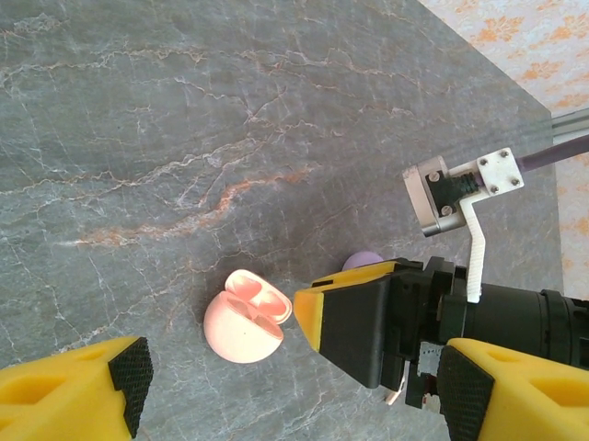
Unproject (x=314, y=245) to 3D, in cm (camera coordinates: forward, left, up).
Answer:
(28.7, -1.9, -1.9)

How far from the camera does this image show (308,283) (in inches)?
11.03

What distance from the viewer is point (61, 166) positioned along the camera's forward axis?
188 mm

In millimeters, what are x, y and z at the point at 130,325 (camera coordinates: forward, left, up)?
(200, 89, -58)

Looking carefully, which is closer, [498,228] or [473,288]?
[473,288]

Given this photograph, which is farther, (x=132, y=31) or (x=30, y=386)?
(x=132, y=31)

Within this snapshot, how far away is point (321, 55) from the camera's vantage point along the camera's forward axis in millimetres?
313

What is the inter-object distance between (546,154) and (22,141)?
0.814 ft

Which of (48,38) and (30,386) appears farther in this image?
(48,38)

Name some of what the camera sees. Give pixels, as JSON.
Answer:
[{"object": "lilac case", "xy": [369, 261]}]

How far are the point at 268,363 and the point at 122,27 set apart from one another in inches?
9.21

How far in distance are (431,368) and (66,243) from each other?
0.625 feet

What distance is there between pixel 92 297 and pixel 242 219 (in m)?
0.102

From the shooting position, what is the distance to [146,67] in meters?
0.220

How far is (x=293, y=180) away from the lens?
11.03 inches

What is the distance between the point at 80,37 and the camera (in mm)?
199

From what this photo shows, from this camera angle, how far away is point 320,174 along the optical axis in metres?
0.299

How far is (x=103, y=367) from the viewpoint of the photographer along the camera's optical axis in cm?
7.3
